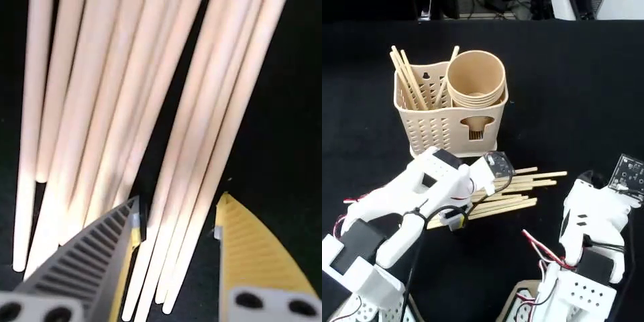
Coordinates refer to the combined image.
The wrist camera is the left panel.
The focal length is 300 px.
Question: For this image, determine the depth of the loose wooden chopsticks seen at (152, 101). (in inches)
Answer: 3.8 inches.

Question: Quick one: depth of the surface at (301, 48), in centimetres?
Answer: 9.2 centimetres.

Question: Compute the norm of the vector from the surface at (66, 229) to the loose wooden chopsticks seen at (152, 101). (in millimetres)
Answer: 61 millimetres.

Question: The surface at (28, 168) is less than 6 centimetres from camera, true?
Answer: No.

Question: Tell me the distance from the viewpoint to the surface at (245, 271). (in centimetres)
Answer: 8.5 centimetres.

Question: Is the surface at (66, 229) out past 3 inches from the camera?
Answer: Yes.

